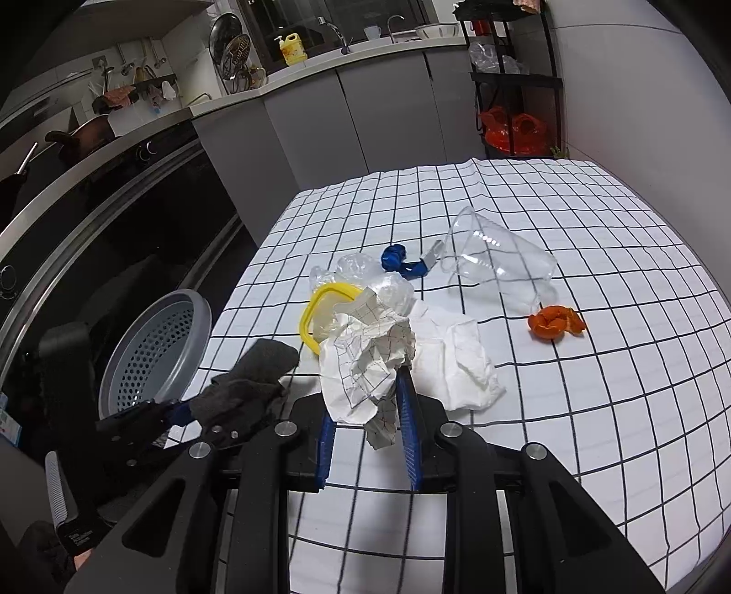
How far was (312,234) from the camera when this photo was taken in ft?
1.41

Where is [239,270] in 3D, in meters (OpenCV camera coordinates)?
(-0.407, -0.133, 0.824)

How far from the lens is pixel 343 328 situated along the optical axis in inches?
4.72

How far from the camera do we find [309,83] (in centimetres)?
85.6

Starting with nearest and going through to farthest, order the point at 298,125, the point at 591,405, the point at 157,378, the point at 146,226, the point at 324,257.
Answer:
1. the point at 591,405
2. the point at 324,257
3. the point at 157,378
4. the point at 146,226
5. the point at 298,125

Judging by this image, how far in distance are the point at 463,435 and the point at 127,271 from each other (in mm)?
664

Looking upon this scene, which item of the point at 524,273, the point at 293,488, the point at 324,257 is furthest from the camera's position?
the point at 324,257

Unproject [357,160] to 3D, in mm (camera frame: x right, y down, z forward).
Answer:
(-45, -673, 1122)

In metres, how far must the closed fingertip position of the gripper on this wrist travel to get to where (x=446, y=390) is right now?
0.08

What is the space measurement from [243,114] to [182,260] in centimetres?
65.9

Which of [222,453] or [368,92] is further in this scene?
[368,92]

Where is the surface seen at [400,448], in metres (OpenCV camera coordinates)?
(0.024, 0.096, 0.180)

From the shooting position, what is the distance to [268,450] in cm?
6.7

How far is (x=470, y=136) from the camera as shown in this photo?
0.95m

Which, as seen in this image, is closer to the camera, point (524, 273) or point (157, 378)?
point (524, 273)

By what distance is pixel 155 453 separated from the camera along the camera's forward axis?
0.361 feet

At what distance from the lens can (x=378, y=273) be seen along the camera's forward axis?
0.895 ft

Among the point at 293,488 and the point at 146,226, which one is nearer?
the point at 293,488

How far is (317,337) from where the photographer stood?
250 millimetres

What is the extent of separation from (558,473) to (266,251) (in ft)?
1.51

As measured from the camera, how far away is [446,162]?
106.7 cm

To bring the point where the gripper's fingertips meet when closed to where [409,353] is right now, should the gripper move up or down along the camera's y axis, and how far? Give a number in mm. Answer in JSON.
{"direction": "up", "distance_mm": 19}

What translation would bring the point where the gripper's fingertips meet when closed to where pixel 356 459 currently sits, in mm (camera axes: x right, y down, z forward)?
(-9, 70, 53)

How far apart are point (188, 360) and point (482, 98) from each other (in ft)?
4.06

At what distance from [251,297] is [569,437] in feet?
1.25

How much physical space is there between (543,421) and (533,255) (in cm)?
13.2

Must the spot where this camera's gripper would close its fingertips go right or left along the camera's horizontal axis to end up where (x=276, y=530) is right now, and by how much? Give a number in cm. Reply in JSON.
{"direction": "left", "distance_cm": 2.0}
